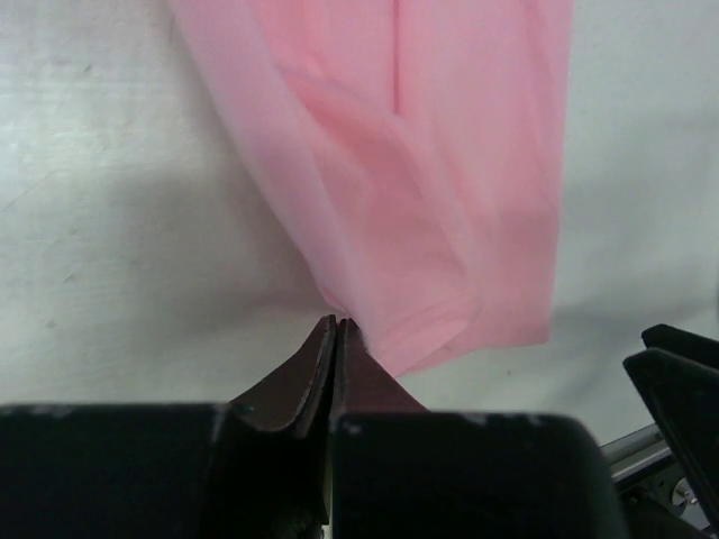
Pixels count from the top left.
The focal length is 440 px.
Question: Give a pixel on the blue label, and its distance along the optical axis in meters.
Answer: There isn't a blue label in this view.

Question: Pixel [615, 357] and the pink cloth seen at [438, 202]: distance?
Answer: Just about 0.224 m.

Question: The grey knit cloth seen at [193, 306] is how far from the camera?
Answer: There isn't a grey knit cloth in this view.

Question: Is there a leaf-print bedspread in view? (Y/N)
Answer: N.

